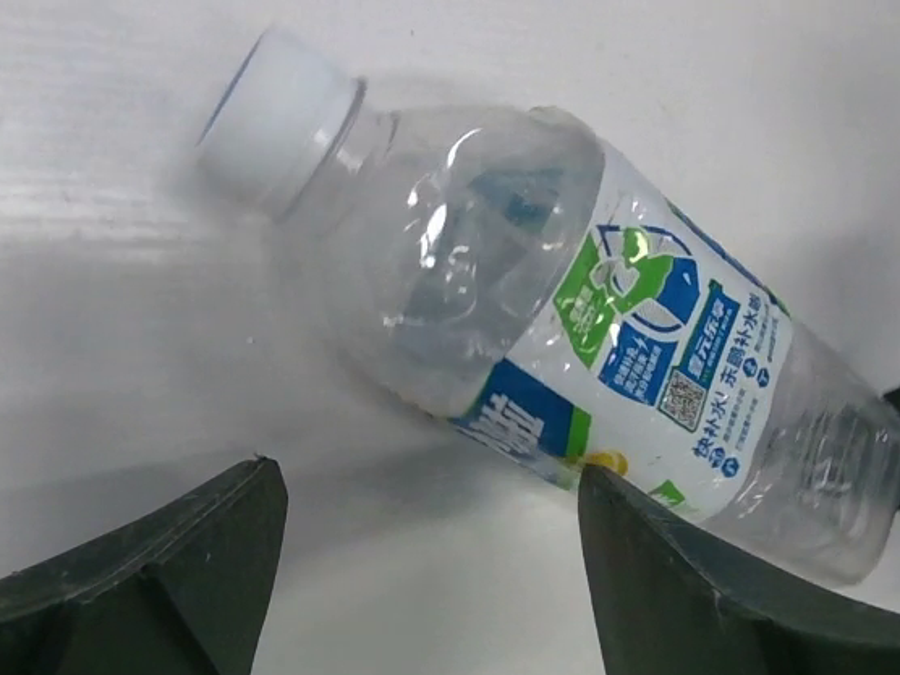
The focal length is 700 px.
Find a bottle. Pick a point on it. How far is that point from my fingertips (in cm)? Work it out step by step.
Where the fingertips would meet: at (427, 474), depth ≈ 14.9 cm
Bottle: at (518, 287), depth ≈ 13.8 cm
Forward = object depth - fingertip depth = 13.8 - 14.9 = -1.1 cm
Right of the fingertips ≈ 1.8 cm
Down from the fingertips ≈ -3.8 cm
Total distance = sqrt(forward^2 + right^2 + down^2) = sqrt((-1.1)^2 + 1.8^2 + (-3.8)^2) = 4.3 cm
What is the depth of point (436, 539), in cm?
19.8
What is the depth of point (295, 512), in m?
0.176
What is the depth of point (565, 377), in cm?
14.2
